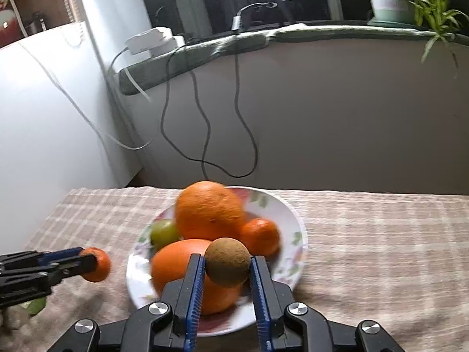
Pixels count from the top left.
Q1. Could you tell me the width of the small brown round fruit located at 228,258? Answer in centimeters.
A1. 2.2cm

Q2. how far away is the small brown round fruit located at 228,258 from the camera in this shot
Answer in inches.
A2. Roughly 4.6in.

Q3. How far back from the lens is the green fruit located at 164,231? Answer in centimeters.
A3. The camera is 24.5cm from the green fruit located at 164,231.

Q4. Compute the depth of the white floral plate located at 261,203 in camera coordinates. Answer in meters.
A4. It's roughly 0.268m from the lens.

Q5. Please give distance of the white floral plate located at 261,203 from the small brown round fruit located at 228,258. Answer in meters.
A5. Somewhere around 0.158m.

